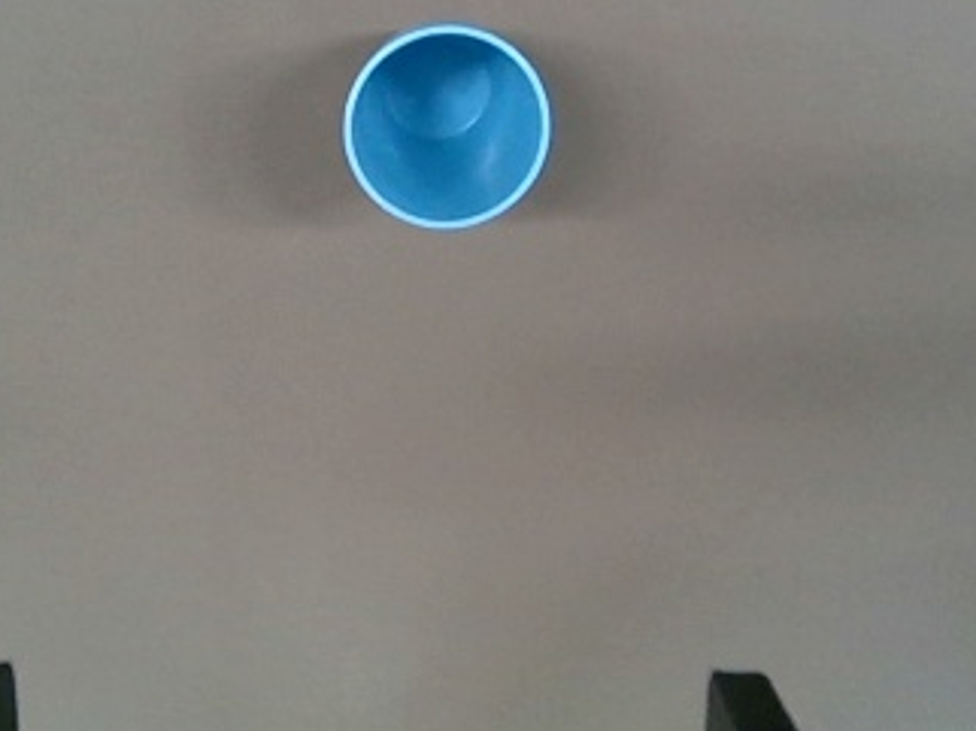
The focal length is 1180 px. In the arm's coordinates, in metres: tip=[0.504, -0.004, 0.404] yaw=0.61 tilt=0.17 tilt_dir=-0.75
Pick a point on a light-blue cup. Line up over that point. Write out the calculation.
Light-blue cup: at (447, 125)
Where the gripper would land: (385, 205)
Offset right in the picture ≈ 0.029 m
Offset up in the picture ≈ 0.015 m
Picture right, in the arm's axes = (cos(yaw), sin(yaw)) = (cos(0.61), sin(0.61)) = (0.820, 0.573)
Picture up, in the arm's axes = (-sin(yaw), cos(yaw)) = (-0.573, 0.820)
Move = offset right × picture right + offset up × picture up = 0.029 × (0.820, 0.573) + 0.015 × (-0.573, 0.820) = (0.015, 0.029) m
Goal = tip + move = (0.504, -0.004) + (0.015, 0.029) = (0.519, 0.025) m
Distance to move = √(0.015² + 0.029²) = 0.033 m
Lined up before moving (within 0.02 m)? 0.033 ≥ 0.02, so no
